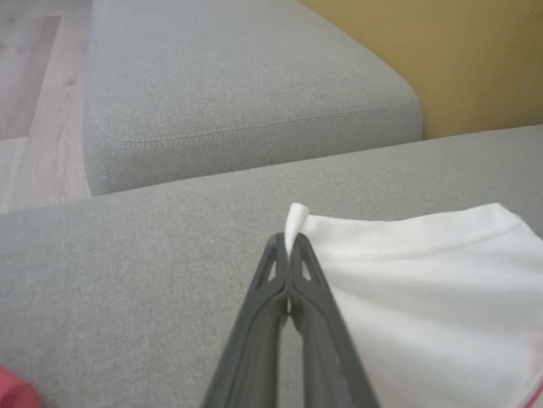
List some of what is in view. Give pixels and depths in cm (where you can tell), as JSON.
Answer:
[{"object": "grey sofa seat", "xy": [80, 276], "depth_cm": 19.9}, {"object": "garment", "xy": [445, 301]}]

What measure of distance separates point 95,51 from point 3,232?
16.59 inches

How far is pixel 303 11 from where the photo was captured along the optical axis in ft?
2.480

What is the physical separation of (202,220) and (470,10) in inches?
21.08

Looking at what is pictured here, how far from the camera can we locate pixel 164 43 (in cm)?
51.1

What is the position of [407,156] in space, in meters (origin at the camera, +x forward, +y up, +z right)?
(0.327, 0.054, 0.153)

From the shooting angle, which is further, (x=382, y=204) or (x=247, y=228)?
(x=382, y=204)

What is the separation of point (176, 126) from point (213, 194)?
0.165 metres

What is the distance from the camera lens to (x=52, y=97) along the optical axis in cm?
106.9

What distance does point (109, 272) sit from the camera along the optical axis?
20.2cm

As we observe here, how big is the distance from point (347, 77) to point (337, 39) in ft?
0.627

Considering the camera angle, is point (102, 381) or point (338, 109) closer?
point (102, 381)

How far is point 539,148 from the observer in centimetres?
34.7

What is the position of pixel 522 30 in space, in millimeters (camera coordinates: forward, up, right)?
(409, 258, 370)

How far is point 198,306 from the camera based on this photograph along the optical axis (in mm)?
183

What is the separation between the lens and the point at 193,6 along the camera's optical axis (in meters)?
0.648

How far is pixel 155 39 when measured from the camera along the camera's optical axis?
52.6 centimetres

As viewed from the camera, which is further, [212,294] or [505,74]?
[505,74]
